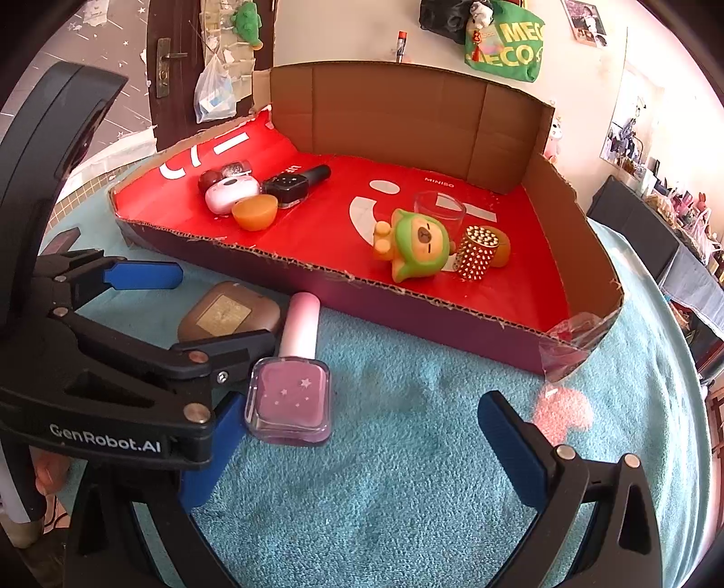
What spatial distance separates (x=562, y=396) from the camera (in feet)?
0.411

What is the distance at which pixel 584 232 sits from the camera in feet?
0.395

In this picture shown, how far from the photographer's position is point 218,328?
123 mm

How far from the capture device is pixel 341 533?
85 mm

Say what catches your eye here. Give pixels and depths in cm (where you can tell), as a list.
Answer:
- pale pink cap [302, 325]: 13.2 cm
- teal towel-covered tabletop [407, 488]: 9.8 cm
- clear glass [439, 211]

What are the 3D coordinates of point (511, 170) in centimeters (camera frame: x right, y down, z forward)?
(17.9, -17.3, 26.6)

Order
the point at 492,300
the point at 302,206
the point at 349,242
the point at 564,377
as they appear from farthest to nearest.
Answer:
the point at 302,206
the point at 349,242
the point at 492,300
the point at 564,377

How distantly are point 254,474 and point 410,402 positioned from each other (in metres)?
0.078

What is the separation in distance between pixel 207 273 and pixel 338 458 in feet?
0.487

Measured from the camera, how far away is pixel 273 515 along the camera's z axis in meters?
0.086

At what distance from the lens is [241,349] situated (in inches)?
4.11

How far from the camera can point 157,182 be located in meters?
0.193

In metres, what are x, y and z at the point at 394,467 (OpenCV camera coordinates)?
(0.014, 0.065, 0.105)

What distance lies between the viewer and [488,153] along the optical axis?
0.263m

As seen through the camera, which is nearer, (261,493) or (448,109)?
(261,493)

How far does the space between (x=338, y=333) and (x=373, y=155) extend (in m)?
0.277

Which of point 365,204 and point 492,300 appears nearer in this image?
point 492,300

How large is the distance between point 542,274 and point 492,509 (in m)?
0.156
